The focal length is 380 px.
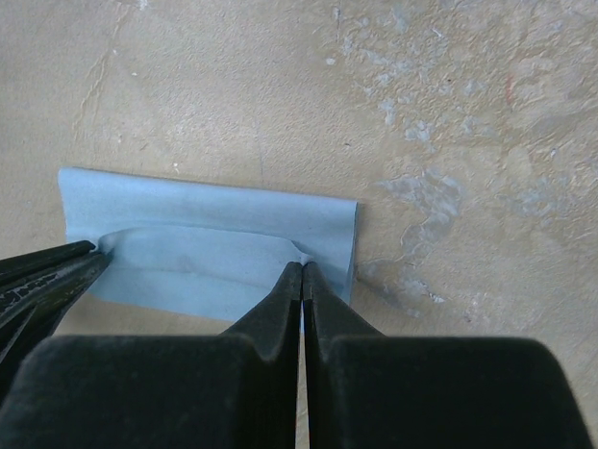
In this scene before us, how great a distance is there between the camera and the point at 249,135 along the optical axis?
0.507ft

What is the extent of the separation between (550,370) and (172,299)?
169 millimetres

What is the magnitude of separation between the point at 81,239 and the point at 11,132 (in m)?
0.061

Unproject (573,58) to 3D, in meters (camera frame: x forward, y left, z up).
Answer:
(0.123, -0.091, 0.055)

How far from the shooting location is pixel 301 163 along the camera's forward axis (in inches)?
5.99

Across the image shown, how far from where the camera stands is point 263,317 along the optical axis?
0.090m

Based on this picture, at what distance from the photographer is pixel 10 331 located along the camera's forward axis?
0.138 metres

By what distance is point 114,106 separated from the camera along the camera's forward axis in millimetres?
166

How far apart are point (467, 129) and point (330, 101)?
2.03 inches

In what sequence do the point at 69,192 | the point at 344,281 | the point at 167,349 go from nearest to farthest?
the point at 167,349 < the point at 344,281 < the point at 69,192

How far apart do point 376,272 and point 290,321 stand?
2.91 inches

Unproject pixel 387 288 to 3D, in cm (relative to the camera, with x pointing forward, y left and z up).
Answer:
(15.5, -3.7, -2.7)

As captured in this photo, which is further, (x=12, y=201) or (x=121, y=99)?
(x=12, y=201)

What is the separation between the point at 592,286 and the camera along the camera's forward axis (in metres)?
0.137

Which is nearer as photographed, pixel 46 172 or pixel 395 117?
pixel 395 117

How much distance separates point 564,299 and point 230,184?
140mm

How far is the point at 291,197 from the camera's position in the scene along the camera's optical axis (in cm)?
15.4

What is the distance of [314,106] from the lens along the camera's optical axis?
0.479 feet

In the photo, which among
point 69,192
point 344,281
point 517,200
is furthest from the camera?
point 69,192

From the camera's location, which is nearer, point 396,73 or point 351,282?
point 396,73

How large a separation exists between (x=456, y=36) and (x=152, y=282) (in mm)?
162

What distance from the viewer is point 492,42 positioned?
5.03 inches

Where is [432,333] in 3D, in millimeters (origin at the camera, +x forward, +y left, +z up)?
(155, -55, -45)
